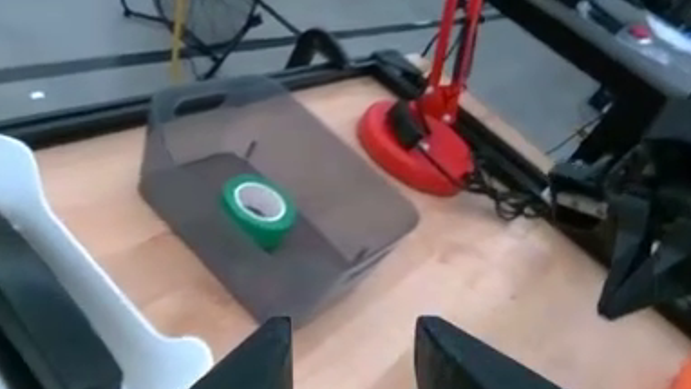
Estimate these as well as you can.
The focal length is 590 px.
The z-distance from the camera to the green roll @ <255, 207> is 468 mm.
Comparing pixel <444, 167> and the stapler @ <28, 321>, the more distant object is pixel <444, 167>.
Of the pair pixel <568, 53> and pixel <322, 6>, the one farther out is pixel <322, 6>.
